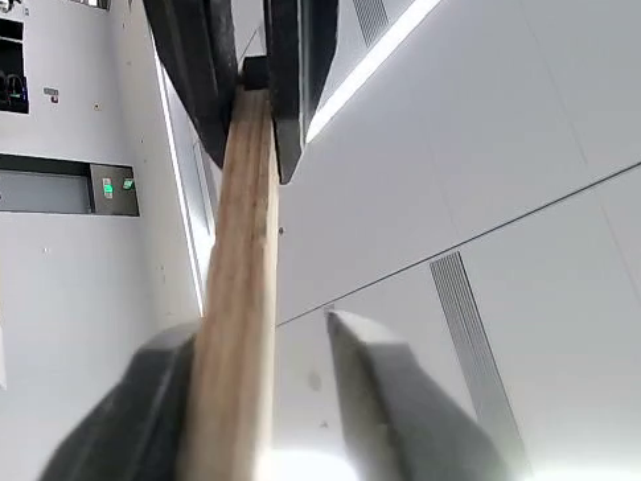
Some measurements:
For pixel (x=394, y=254) and pixel (x=583, y=434), whose distance to the camera is larger? Answer: pixel (x=394, y=254)
Of pixel (x=545, y=98) and pixel (x=230, y=99), which one is farther from the camera? Answer: pixel (x=545, y=98)
does pixel (x=426, y=149) exceed 1 meter in distance from the camera Answer: Yes.
Where along the depth axis is pixel (x=598, y=41), counting from the camera? Answer in metres. A rough figure will do. Digits only. Answer: 1.4
I want to know how far pixel (x=598, y=41) is from pixel (x=583, y=434). Answer in metres. A rough figure will do. Digits only. Answer: 1.3
